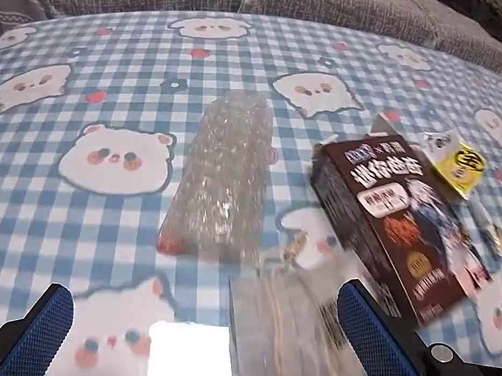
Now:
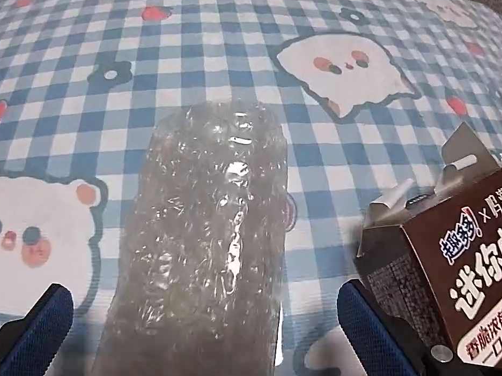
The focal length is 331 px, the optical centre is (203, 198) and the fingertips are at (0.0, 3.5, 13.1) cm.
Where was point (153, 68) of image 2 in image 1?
[200, 84]
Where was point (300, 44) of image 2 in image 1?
[288, 78]
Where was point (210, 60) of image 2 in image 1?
[233, 83]
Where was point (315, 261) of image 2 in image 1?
[287, 178]
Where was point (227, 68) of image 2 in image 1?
[243, 88]
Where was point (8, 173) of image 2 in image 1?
[113, 127]
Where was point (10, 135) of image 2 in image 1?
[112, 109]
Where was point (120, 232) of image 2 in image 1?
[183, 157]
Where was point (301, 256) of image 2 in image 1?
[279, 175]
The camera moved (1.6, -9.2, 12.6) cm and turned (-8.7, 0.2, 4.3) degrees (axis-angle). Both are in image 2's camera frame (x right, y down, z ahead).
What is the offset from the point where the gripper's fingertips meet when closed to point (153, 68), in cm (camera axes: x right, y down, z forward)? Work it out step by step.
Same point in image 1: (200, 84)
Lens distortion: small
With the camera's turn undone = (200, 84) rotated by (8.7, -0.2, -4.3) degrees = (188, 25)
Shift in y = 25 - 68 = -43 px
Pixels from centre = 25 - 198 = -173 px
Depth = (focal length × move down - pixels from centre × move ahead) / shift = (331 × (-9.2) - (-173) × 12.6) / (-43) = (-3045.2 - (-2179.8)) / (-43) = -865.4 / (-43) = 20.1 cm
Right of the camera ≈ -3.3 cm
Down from the camera ≈ -8.5 cm
From the fingertips = (right, down, depth) - fingertips = (-3.3, -8.5, 20.1) - (0.0, 3.5, 13.1) = (-3.3, -12.0, 7.0) cm
Between the fingers? no
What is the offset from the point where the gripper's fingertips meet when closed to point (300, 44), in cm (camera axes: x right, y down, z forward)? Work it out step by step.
Same point in image 1: (288, 78)
Lens distortion: significant, but it mostly cancels in the depth
With the camera's turn undone = (288, 78) rotated by (8.7, -0.2, -4.3) degrees = (281, 11)
Shift in y = 11 - 44 = -33 px
Pixels from centre = 11 - 198 = -187 px
Depth = (focal length × move down - pixels from centre × move ahead) / shift = (331 × (-9.2) - (-187) × 12.6) / (-33) = (-3045.2 - (-2356.2)) / (-33) = -689 / (-33) = 20.9 cm
Right of the camera ≈ 6.9 cm
Down from the camera ≈ -10.9 cm
From the fingertips = (right, down, depth) - fingertips = (6.9, -10.9, 20.9) - (0.0, 3.5, 13.1) = (6.9, -14.4, 7.8) cm
Between the fingers? no
